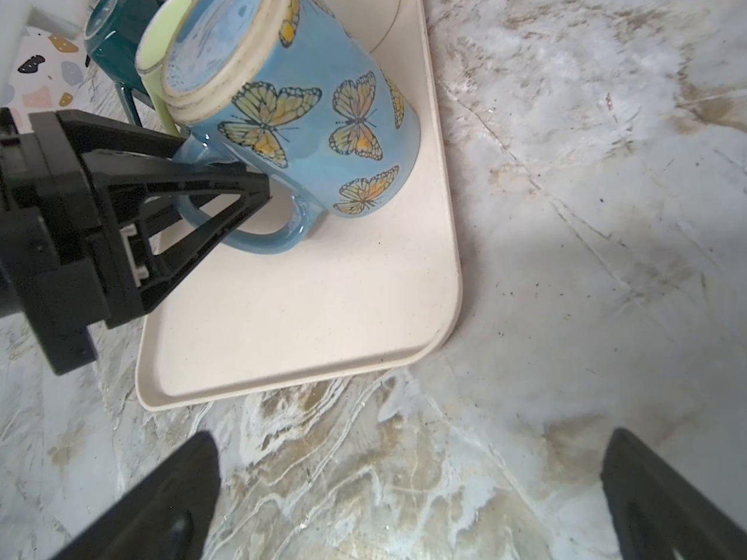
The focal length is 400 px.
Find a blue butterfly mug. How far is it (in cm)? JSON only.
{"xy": [281, 95], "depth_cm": 16.8}
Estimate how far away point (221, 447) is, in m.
0.253
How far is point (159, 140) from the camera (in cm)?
19.3
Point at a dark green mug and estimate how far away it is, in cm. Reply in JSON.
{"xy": [129, 2], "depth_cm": 27.6}
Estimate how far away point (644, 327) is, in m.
0.160
